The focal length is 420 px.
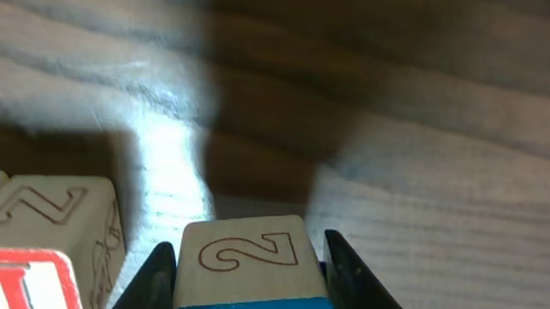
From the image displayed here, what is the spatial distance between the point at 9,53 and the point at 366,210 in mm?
101

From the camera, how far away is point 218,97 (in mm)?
103

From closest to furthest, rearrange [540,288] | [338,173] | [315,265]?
[315,265] → [338,173] → [540,288]

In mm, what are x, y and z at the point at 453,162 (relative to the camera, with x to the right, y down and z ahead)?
(46, 2, 113)

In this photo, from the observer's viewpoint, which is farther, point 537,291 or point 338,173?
point 537,291

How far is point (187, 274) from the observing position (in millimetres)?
88

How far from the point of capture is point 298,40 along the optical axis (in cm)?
9.7

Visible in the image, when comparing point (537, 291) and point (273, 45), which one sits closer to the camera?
point (273, 45)

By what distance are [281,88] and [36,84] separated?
0.061m

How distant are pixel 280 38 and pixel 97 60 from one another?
4.4 centimetres

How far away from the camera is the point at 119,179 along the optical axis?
11.3 cm

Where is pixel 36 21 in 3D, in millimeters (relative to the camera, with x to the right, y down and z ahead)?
(-56, -31, 92)

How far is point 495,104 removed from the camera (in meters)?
0.106

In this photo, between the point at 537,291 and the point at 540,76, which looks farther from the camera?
the point at 537,291

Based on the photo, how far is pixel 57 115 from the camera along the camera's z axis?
10.4 centimetres

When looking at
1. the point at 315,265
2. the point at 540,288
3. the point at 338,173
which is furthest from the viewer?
the point at 540,288

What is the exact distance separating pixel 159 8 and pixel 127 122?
3.1 cm

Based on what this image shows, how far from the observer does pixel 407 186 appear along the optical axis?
0.117 meters

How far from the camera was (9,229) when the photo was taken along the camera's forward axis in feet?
0.298

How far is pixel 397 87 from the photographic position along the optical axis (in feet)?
0.339

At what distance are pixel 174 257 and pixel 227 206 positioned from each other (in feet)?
0.098

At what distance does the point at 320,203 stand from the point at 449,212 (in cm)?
3.5

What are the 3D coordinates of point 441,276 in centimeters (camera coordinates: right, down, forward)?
(4.9, 3.6, 13.1)
